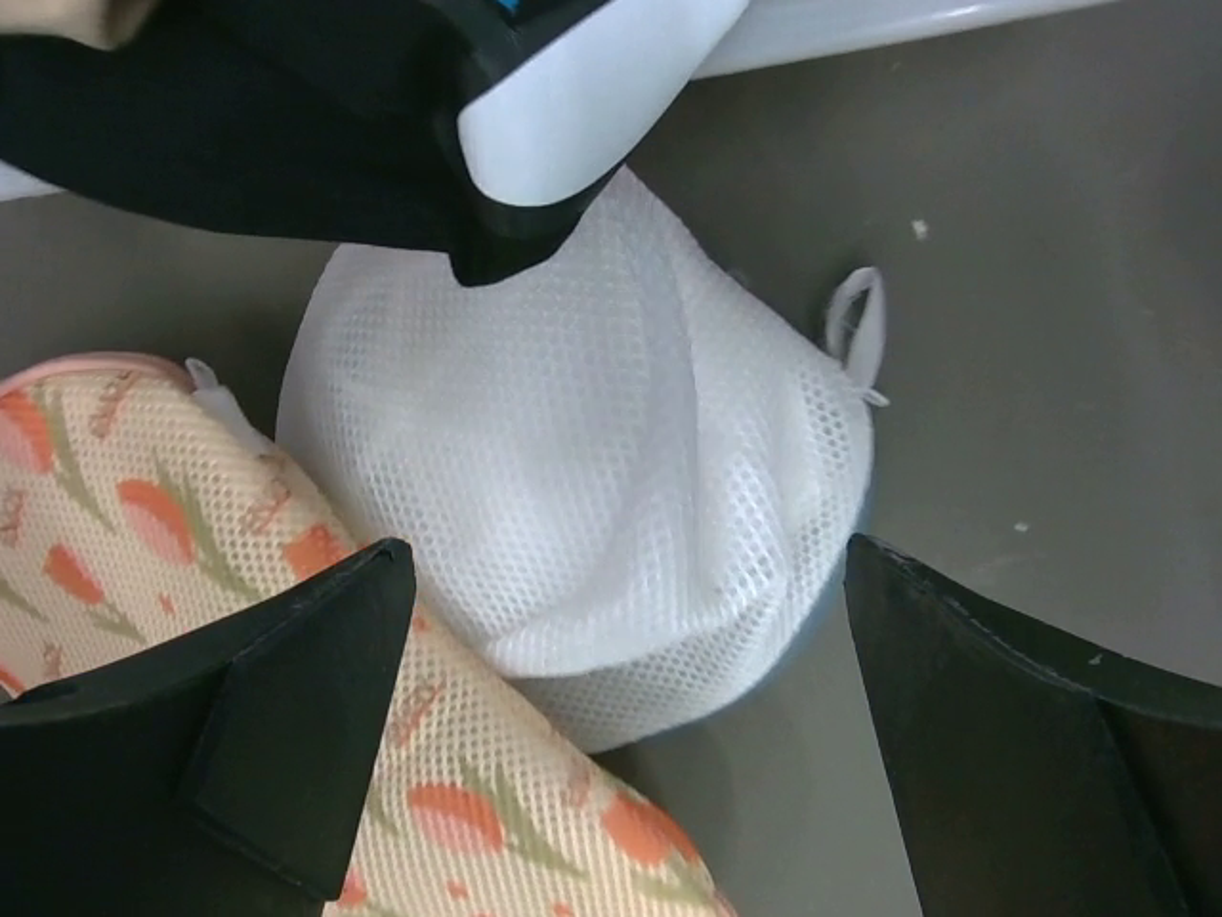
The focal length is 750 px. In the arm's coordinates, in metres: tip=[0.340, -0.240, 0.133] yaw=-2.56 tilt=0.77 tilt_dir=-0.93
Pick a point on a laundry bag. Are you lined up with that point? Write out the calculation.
Laundry bag: at (617, 463)
Going straight down, the gripper lands at: (639, 514)
Offset right in the picture ≈ -0.006 m
Offset up in the picture ≈ 0.013 m
Picture right, in the arm's axes = (cos(yaw), sin(yaw)) = (cos(-2.56), sin(-2.56)) = (-0.836, -0.549)
Picture up, in the arm's axes = (-sin(yaw), cos(yaw)) = (0.549, -0.836)
Move = offset right * picture right + offset up * picture up = -0.006 * (-0.836, -0.549) + 0.013 * (0.549, -0.836) = (0.012, -0.008) m
Goal = tip + move = (0.340, -0.240) + (0.012, -0.008) = (0.352, -0.248) m
Length of the move = sqrt(0.012^2 + (-0.008)^2) = 0.014 m
Lined up (within 0.02 m)? 0.014 < 0.02, so yes
